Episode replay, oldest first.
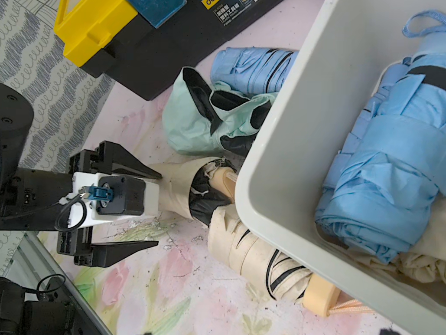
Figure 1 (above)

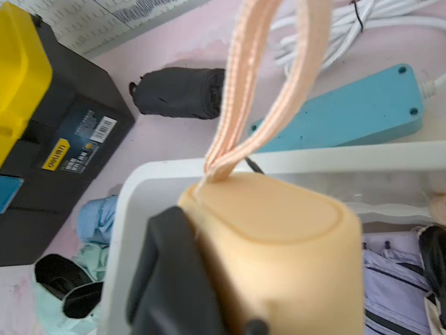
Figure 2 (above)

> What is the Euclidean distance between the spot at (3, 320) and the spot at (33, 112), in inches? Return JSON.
{"estimate_in": 17.5}
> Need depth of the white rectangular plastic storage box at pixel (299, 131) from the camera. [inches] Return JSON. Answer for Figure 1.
{"estimate_in": 8.5}
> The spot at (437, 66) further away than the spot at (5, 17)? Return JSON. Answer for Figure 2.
{"estimate": false}
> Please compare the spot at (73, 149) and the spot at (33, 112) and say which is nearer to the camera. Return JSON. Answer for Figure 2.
{"estimate": "spot at (33, 112)"}
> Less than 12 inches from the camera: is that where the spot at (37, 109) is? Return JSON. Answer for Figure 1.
{"estimate": false}
